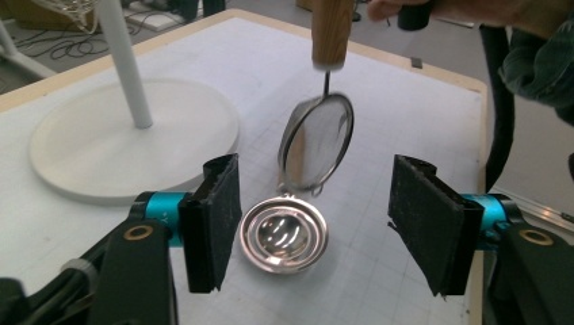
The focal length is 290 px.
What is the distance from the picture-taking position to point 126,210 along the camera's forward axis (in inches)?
10.08

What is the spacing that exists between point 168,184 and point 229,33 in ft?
1.29

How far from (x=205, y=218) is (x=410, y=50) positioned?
262.3 cm

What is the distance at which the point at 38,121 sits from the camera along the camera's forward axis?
1.072ft

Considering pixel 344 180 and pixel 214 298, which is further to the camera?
pixel 344 180

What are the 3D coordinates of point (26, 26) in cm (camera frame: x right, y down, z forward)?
(-167.1, -86.8, 187.2)

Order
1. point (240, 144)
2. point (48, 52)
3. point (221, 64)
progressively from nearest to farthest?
1. point (240, 144)
2. point (221, 64)
3. point (48, 52)

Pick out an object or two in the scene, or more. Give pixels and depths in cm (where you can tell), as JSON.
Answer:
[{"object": "strainer", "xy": [320, 144]}, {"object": "cup", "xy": [284, 236], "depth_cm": 24.1}]

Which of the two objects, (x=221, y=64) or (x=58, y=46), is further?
(x=58, y=46)

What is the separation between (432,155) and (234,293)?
0.911 ft

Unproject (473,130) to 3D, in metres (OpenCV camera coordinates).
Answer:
(0.258, -0.044, 0.405)

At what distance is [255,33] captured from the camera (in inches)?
22.50

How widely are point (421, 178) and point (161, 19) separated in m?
2.44

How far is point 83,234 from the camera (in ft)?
0.77

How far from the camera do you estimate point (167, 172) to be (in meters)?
0.28

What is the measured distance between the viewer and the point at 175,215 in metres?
0.07

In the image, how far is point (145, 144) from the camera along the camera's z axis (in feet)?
0.99

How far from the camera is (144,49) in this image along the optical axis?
1.572ft
